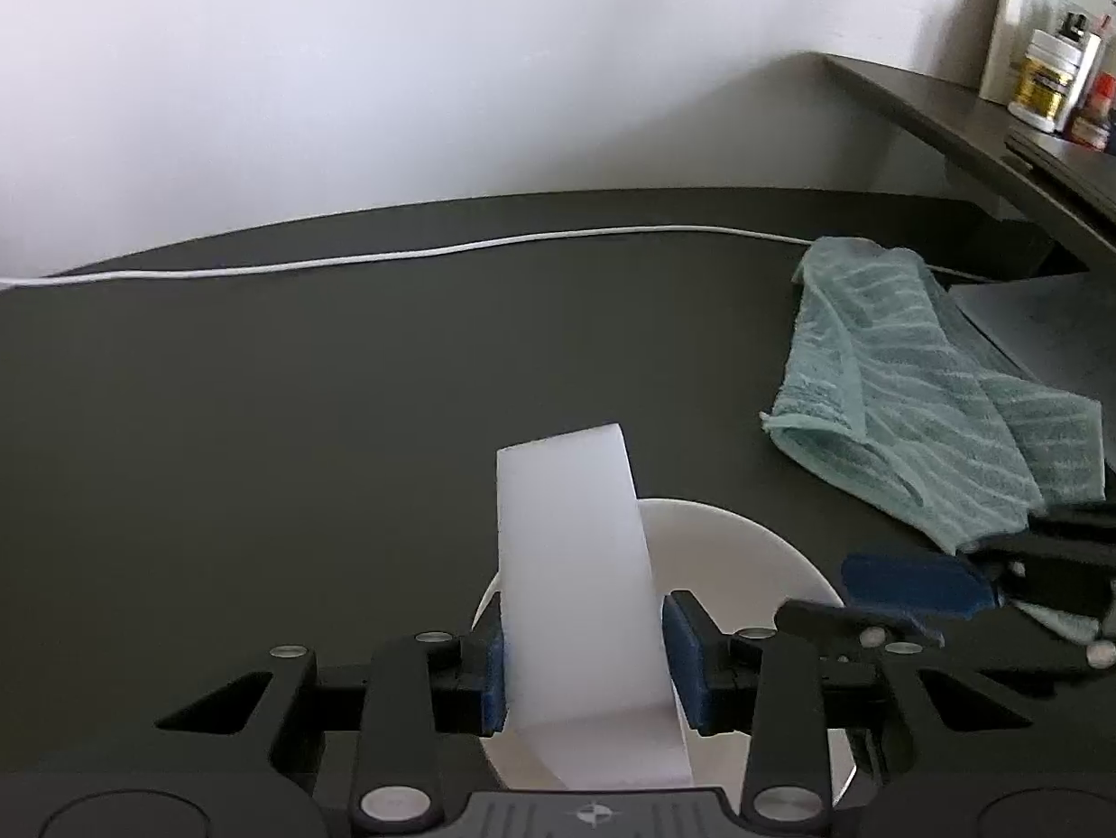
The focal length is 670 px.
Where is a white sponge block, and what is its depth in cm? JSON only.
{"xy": [589, 686], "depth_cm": 11.4}
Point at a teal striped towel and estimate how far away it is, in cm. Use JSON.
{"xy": [900, 405], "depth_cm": 34.9}
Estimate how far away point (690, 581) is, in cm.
21.2
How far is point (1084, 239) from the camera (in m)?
0.292
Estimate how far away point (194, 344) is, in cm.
32.3
